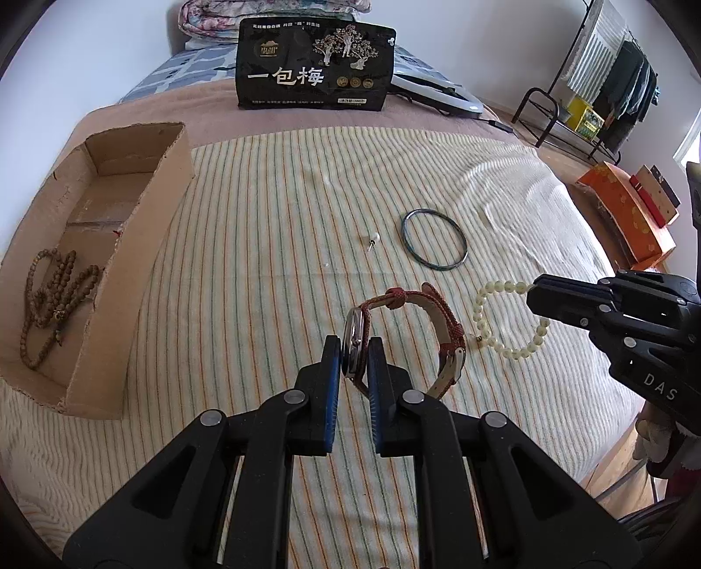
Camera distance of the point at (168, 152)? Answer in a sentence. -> The camera sees the point at (168, 152) at a depth of 16.0 cm.
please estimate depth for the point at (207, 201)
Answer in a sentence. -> From the viewpoint of this photo, the point at (207, 201) is 22.1 cm away.
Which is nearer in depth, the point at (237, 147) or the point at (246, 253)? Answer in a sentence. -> Measured from the camera, the closer of the point at (237, 147) and the point at (246, 253) is the point at (246, 253).
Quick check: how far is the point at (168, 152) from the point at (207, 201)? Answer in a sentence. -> The point at (168, 152) and the point at (207, 201) sit about 6.8 cm from each other.
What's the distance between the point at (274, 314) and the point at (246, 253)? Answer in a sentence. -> From the point at (274, 314) to the point at (246, 253) it is 5.7 cm.
